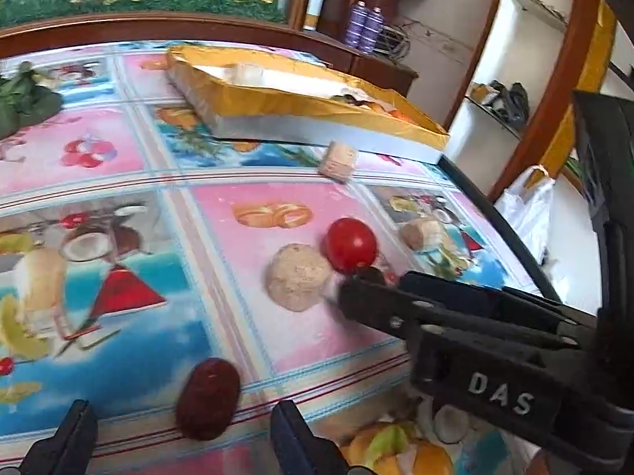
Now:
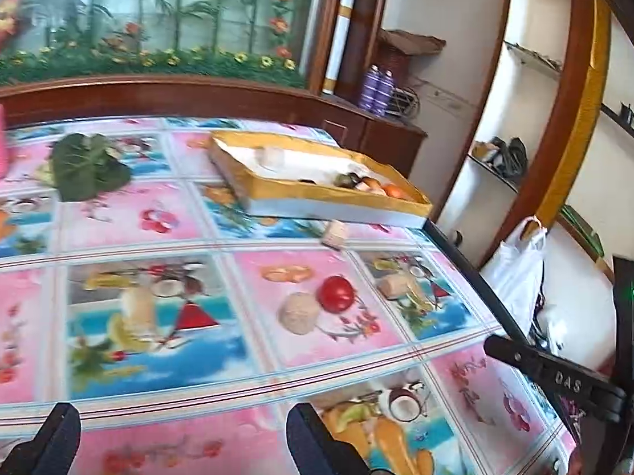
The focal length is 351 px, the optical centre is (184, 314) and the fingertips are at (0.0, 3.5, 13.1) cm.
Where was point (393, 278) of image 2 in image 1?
[421, 223]
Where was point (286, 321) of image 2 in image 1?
[276, 290]
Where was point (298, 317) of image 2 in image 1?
[293, 282]
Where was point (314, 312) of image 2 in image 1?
[319, 273]
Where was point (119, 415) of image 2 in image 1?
out of view
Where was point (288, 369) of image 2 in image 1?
[281, 374]
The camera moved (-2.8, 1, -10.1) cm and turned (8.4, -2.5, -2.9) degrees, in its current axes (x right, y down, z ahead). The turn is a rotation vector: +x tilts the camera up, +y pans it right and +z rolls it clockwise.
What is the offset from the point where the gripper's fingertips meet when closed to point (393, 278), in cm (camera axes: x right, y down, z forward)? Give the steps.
Same point in image 1: (421, 223)
Lens distortion: too large to triangulate
Estimated depth ≈ 28.7 cm
Right of the camera ≈ 19.8 cm
Down from the camera ≈ -3.3 cm
Offset = (right, down, depth) - fingertips = (19.8, -3.3, 28.7) - (0.0, 3.5, 13.1) = (19.8, -6.8, 15.6) cm
Between the fingers? no
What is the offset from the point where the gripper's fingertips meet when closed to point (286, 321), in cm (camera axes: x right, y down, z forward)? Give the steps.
Same point in image 1: (276, 290)
Lens distortion: small
Corrected for the turn = (276, 290) rotated by (-8.4, 2.5, 2.9) degrees = (293, 347)
Shift in y = 347 - 321 = 26 px
Pixels from centre = 347 - 314 = 33 px
Depth = (focal length × move down - pixels from centre × move ahead) / shift = (351 × 1 - 33 × (-10.1)) / 26 = (351 - (-333.3)) / 26 = 684.3 / 26 = 26.3 cm
Right of the camera ≈ 7.9 cm
Down from the camera ≈ 0.6 cm
Offset = (right, down, depth) - fingertips = (7.9, 0.6, 26.3) - (0.0, 3.5, 13.1) = (7.9, -2.9, 13.2) cm
Between the fingers? no
